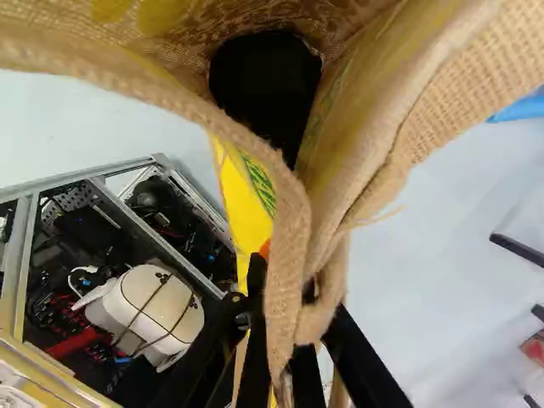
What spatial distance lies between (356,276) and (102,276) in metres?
0.80

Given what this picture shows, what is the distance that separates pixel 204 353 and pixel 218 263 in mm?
579

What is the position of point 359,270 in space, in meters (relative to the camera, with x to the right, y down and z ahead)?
(0.318, 0.237, 0.818)

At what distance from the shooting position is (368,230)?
0.75m

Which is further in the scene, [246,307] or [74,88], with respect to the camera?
[74,88]

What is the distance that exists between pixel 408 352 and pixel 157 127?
1.44 meters

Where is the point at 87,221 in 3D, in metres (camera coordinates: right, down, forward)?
(-0.321, 0.015, 0.333)

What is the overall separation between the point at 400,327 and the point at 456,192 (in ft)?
2.13

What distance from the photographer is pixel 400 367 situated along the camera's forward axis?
3.374ft

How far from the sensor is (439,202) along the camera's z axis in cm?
70.9

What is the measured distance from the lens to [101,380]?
0.25m

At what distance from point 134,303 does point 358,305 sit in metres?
0.85

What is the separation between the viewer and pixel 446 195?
27.49 inches

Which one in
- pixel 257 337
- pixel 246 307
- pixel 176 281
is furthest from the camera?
pixel 176 281

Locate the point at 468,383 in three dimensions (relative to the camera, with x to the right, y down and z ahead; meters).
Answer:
(1.061, 0.966, 1.086)

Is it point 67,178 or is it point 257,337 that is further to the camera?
point 67,178

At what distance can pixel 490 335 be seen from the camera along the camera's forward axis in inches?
37.32

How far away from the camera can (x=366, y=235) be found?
760 millimetres

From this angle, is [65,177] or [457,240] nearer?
[65,177]

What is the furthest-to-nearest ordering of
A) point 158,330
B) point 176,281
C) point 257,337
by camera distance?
point 176,281
point 158,330
point 257,337

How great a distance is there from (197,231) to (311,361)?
0.58 metres

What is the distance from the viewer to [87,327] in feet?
0.95

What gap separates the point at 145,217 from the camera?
55.8 centimetres
